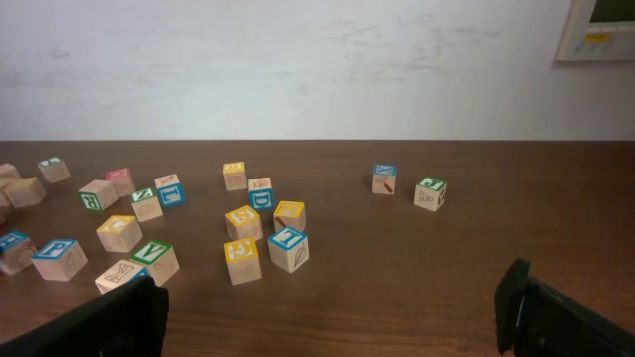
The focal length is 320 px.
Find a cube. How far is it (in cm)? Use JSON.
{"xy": [155, 257], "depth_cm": 31.5}
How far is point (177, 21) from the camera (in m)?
0.547
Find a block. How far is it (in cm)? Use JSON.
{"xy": [61, 259], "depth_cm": 32.3}
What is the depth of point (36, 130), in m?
0.679
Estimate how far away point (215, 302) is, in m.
0.302
